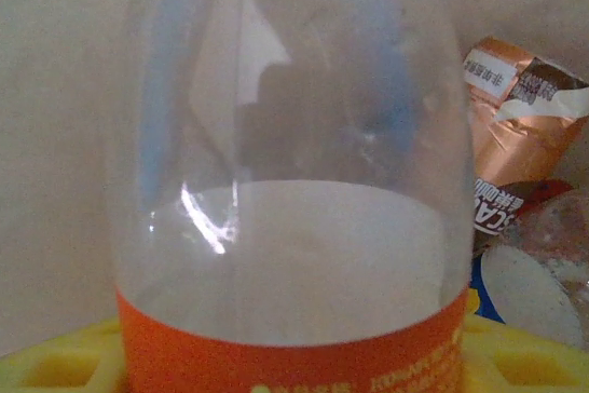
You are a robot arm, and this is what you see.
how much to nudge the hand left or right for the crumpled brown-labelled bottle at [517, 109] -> About 9.5 cm to the right, I think.
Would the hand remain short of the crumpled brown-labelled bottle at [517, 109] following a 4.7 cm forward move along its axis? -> yes
